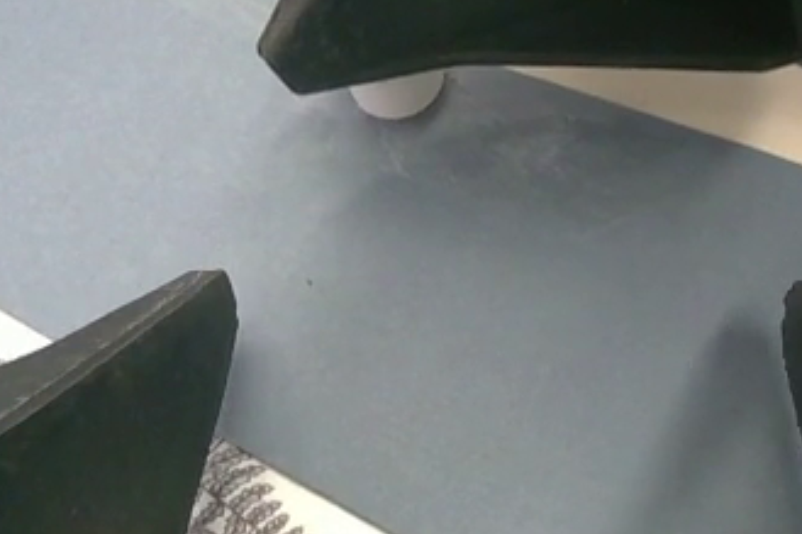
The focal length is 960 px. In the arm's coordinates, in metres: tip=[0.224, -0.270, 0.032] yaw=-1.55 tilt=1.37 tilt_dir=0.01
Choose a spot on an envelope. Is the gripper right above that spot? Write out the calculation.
Envelope: at (510, 296)
Going straight down, the gripper lands at: (503, 326)
Gap right in the picture ≈ 0.001 m
Gap up in the picture ≈ 0.006 m
Picture right, in the arm's axes = (cos(yaw), sin(yaw)) = (cos(-1.55), sin(-1.55)) = (0.021, -1.000)
Picture up, in the arm's axes = (-sin(yaw), cos(yaw)) = (1.000, 0.021)
Move = gap right × picture right + gap up × picture up = 0.001 × (0.021, -1.000) + 0.006 × (1.000, 0.021) = (0.006, -0.001) m
Target = tip + move = (0.224, -0.270) + (0.006, -0.001) = (0.230, -0.271) m
Distance to move = √(0.006² + (-0.001)²) = 0.006 m
Lined up (within 0.02 m)? 0.006 < 0.02, so yes
